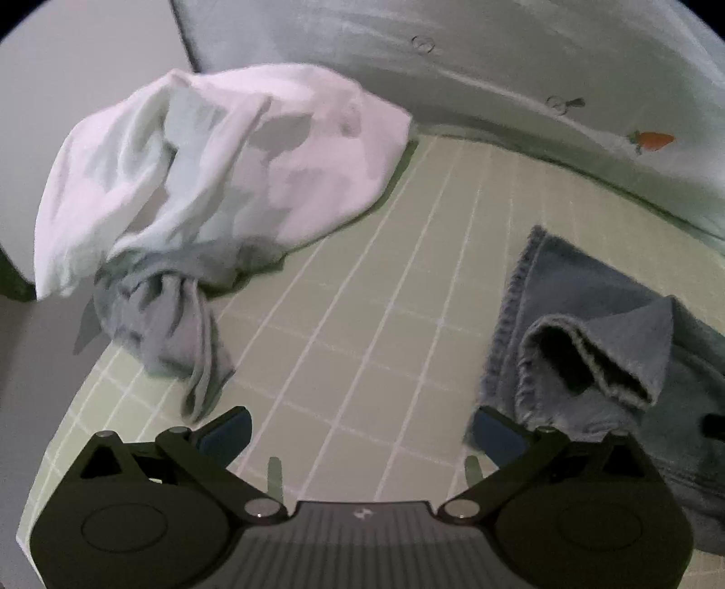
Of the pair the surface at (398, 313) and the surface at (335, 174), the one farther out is the surface at (335, 174).
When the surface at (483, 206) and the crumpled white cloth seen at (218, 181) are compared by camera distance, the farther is the surface at (483, 206).
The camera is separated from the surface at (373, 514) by 58 millimetres.
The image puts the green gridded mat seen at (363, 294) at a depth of 245 millimetres.
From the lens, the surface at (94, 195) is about 190 millimetres away.
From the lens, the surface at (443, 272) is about 257 millimetres away.
